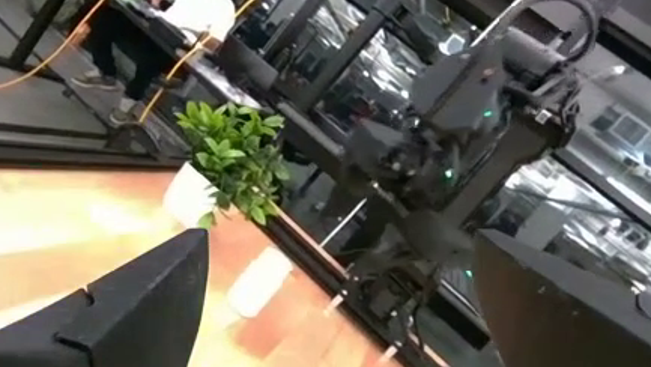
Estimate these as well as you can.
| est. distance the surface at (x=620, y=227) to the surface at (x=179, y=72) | 296.9 centimeters |
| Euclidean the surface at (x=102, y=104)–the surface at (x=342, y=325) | 327.0 centimeters |
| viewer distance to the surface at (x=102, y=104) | 342.6 centimeters |
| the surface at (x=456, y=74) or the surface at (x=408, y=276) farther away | the surface at (x=408, y=276) |
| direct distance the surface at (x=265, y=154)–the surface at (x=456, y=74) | 29.4 centimeters |
